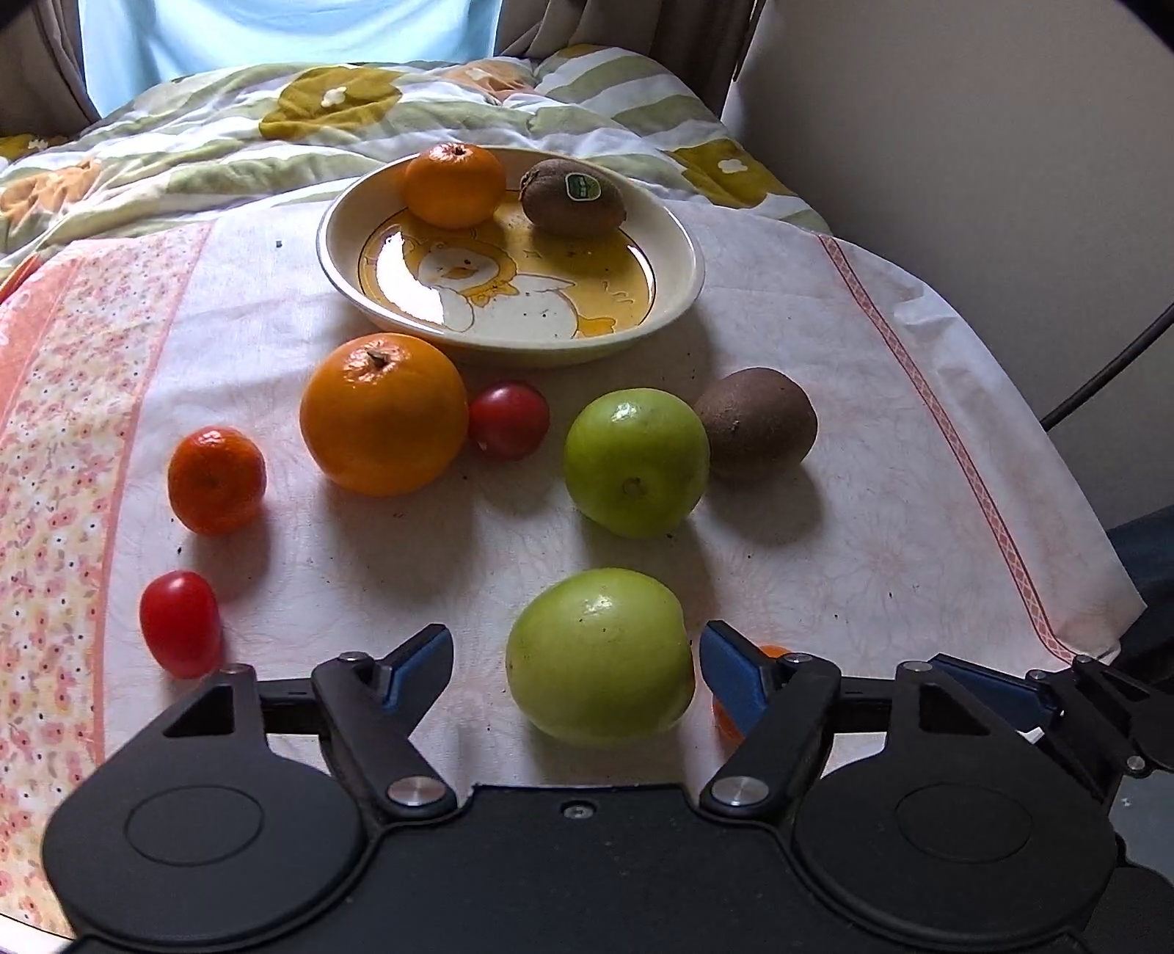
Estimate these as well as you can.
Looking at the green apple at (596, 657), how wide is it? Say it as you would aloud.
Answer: forty-eight millimetres
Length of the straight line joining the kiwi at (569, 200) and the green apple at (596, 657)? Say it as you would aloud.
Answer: two hundred forty-two millimetres
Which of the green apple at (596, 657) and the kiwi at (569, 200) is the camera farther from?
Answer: the kiwi
